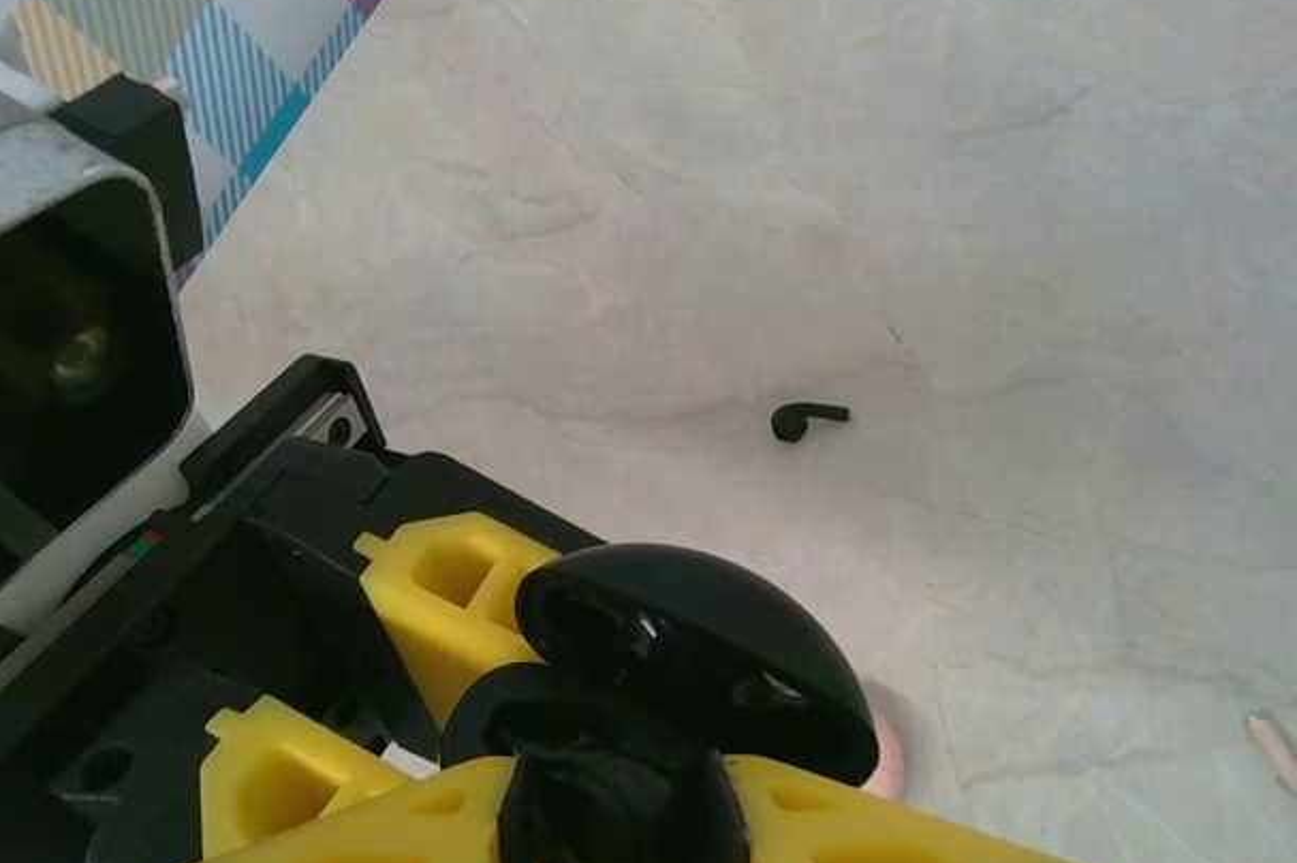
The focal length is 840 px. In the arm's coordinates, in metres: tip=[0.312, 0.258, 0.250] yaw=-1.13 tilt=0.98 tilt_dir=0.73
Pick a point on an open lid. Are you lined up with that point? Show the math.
Open lid: at (699, 641)
Spot straight below the gripper: (625, 802)
Gap right in the image ≈ 0.010 m
Gap up in the image ≈ 0.019 m
Image right, in the arm's axes = (cos(yaw), sin(yaw)) = (cos(-1.13), sin(-1.13)) = (0.427, -0.904)
Image up, in the arm's axes = (-sin(yaw), cos(yaw)) = (0.904, 0.427)
Move = gap right × image right + gap up × image up = 0.010 × (0.427, -0.904) + 0.019 × (0.904, 0.427) = (0.021, -0.001) m
Target = tip + move = (0.312, 0.258) + (0.021, -0.001) = (0.333, 0.257) m
Length of the move = √(0.021² + (-0.001)²) = 0.021 m
Lined up (within 0.02 m)? 0.021 ≥ 0.02, so no
